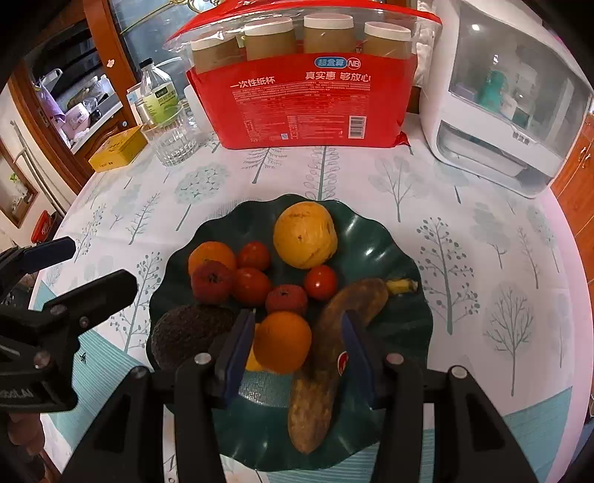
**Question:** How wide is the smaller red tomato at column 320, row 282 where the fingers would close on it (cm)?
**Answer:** roughly 2.7 centimeters

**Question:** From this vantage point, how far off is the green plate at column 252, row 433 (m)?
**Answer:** Somewhere near 0.136 meters.

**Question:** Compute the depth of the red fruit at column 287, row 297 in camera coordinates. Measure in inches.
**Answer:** It's about 6.4 inches away.

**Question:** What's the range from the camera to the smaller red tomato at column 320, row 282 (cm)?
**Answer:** About 17.5 centimeters.

